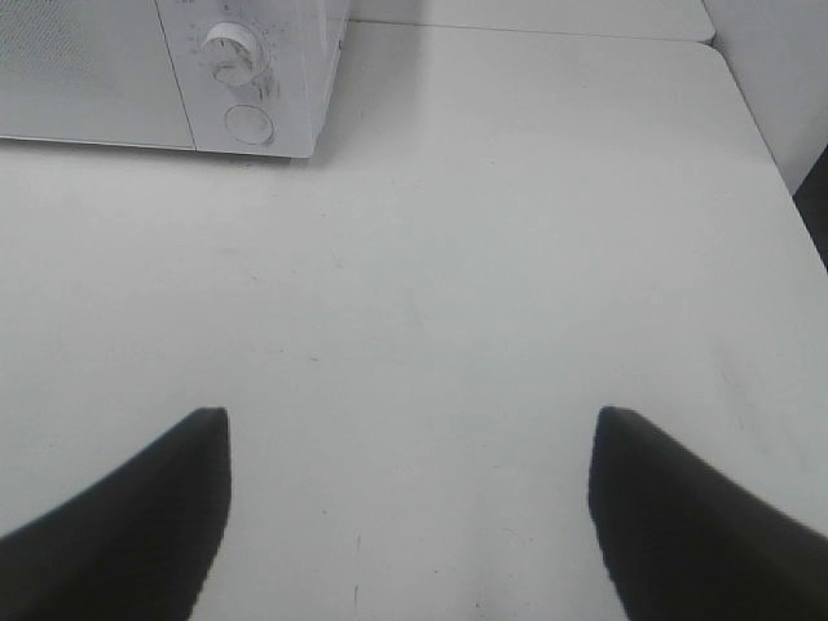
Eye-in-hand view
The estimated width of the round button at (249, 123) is 3.6 centimetres.
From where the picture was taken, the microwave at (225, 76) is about 44.5 centimetres away.
